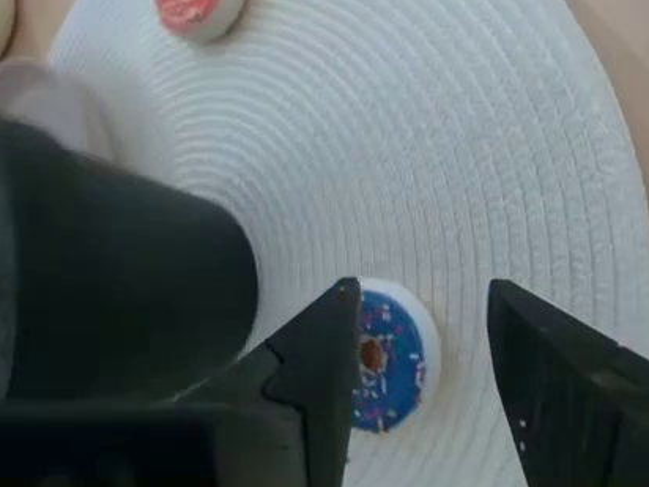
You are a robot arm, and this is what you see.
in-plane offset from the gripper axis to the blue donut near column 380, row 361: left by 0.9 cm / down by 3.9 cm
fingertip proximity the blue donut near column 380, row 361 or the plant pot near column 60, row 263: blue donut
